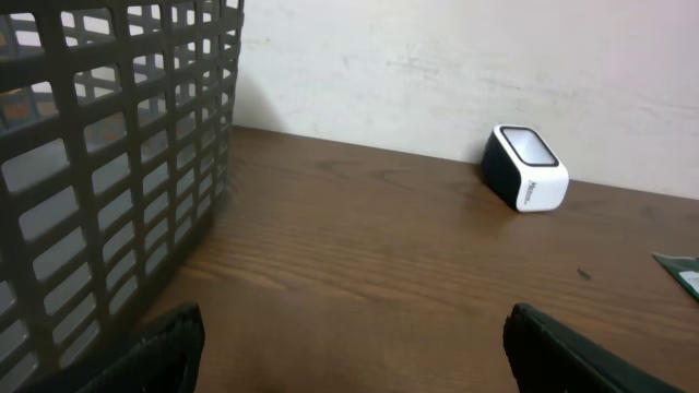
gripper advance needed to reach the grey plastic basket @ [98, 164] ... 8.3 centimetres
the grey plastic basket @ [98, 164] lateral offset from jaws ... left 11.8 centimetres
